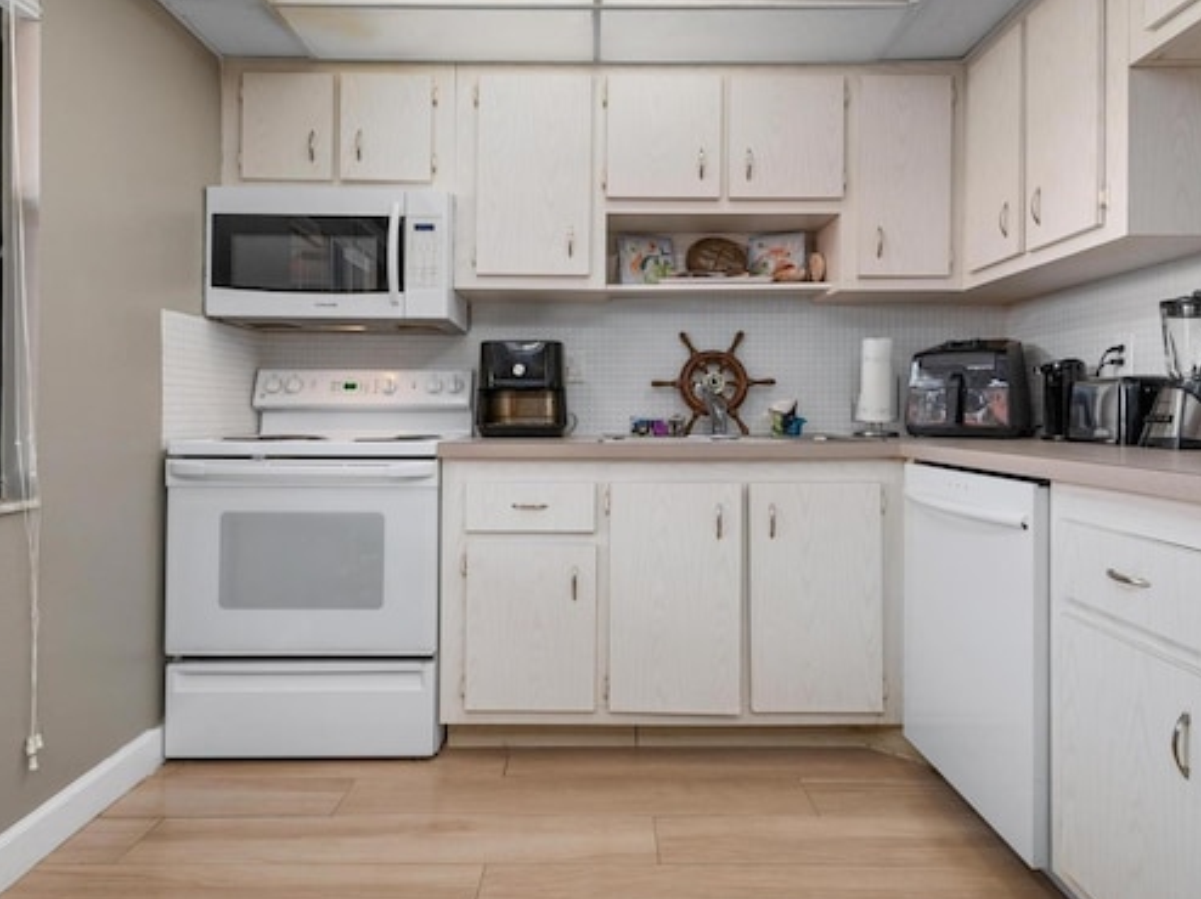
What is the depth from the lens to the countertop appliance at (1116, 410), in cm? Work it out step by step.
Edge pixels: (1072, 386), (1165, 385)
Real span across the line of sight ~ 23.4 cm
Span in pixels = sqrt((1165 - 1072)**2 + (386 - 385)**2) = 93 px
Focal length ~ 860 px
Depth = focal length * real span / span in pixels = 860 * 23.4 / 93 = 216.4 cm
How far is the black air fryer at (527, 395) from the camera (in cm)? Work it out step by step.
Edge pixels: (521, 340), (521, 437)
Real span across the line of sight ~ 31.5 cm
Span in pixels = 437 - 340 = 97 px
Depth = focal length * real span / span in pixels = 860 * 31.5 / 97 = 279.3 cm
